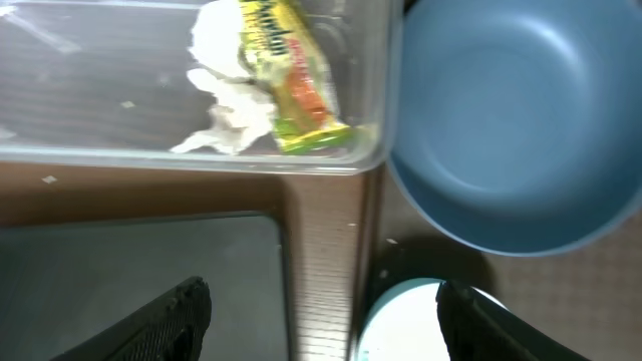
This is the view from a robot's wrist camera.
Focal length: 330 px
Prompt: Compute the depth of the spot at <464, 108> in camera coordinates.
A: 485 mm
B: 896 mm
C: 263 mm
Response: C

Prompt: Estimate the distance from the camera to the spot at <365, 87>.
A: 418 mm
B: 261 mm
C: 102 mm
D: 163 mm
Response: B

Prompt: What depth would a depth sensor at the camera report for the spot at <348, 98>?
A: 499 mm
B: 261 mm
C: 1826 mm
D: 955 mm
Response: B

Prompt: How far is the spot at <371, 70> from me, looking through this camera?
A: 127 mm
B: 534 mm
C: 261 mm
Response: C

